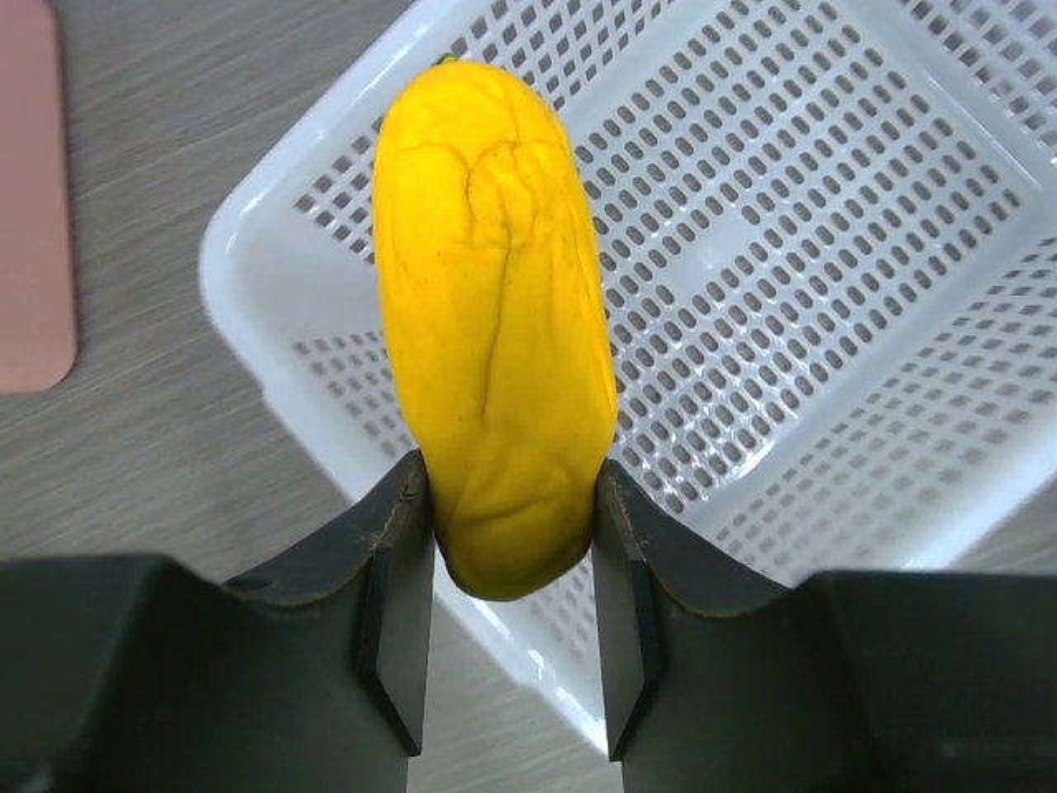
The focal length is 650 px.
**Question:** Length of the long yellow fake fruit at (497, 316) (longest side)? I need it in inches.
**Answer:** Approximately 4.3 in.

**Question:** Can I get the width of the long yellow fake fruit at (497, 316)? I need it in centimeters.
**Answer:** Somewhere near 4.4 cm.

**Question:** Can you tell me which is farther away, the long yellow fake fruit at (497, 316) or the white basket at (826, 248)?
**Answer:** The white basket, by depth.

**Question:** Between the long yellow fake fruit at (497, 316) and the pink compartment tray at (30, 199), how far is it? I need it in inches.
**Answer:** My estimate is 14.1 in.

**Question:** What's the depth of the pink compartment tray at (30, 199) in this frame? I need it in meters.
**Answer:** Approximately 0.345 m.

